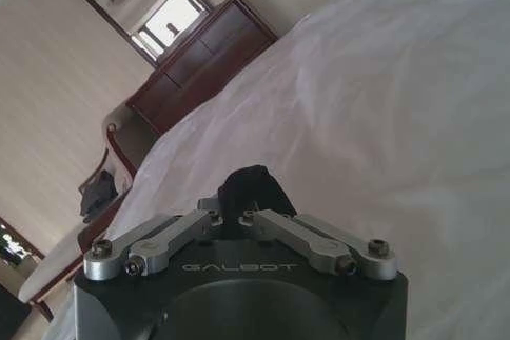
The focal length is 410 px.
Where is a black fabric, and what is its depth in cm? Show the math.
Location: (100, 192)
Edge pixels: (80, 212), (113, 179)
Apparent size = √((113 - 80)² + (212 - 179)²) = 47 px
True size ≈ 40.0 cm
Distance from the camera = focal length × true size / apparent size = 410 × 40.0 / 47 = 348.9 cm
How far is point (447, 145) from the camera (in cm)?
31.1
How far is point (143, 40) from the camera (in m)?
3.429
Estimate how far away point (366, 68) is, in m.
0.517
